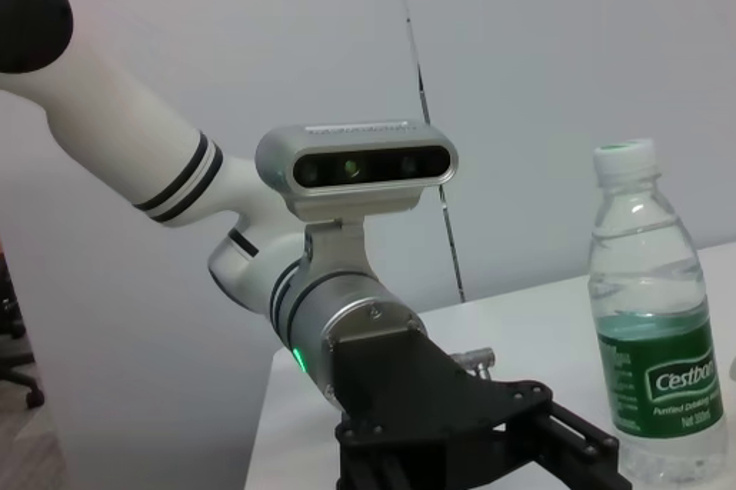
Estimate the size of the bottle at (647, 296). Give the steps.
Real size ≈ 17.8 cm
Edge pixels: (622, 143), (679, 485)
Apparent size = √((679 − 622)² + (485 − 143)²) = 347 px
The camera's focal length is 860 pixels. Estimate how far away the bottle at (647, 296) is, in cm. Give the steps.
Distance = focal length × real size / apparent size = 860 × 17.8 / 347 = 44.1 cm
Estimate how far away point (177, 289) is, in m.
0.830
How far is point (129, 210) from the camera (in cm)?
81.3
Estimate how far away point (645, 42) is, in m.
0.854
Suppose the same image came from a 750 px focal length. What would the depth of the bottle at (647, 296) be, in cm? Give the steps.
Distance = focal length × real size / apparent size = 750 × 17.8 / 347 = 38.5 cm
